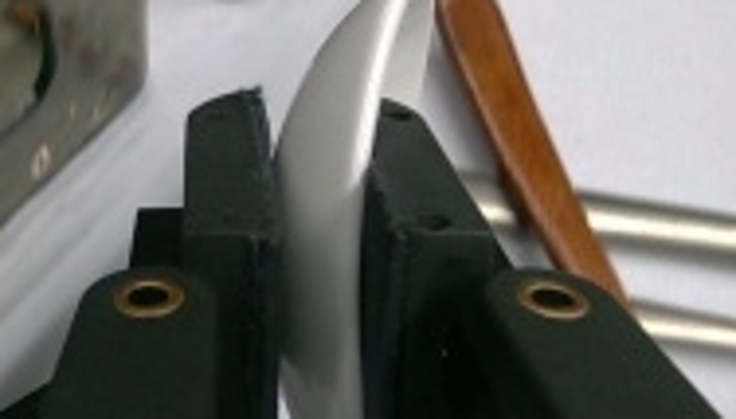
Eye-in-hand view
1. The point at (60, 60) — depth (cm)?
15.5 cm
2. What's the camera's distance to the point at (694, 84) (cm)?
23.5 cm
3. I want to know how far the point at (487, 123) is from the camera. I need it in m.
0.200 m
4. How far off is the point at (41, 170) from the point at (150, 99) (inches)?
1.4 in
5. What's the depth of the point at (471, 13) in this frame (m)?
0.210 m
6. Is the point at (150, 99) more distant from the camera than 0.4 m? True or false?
False
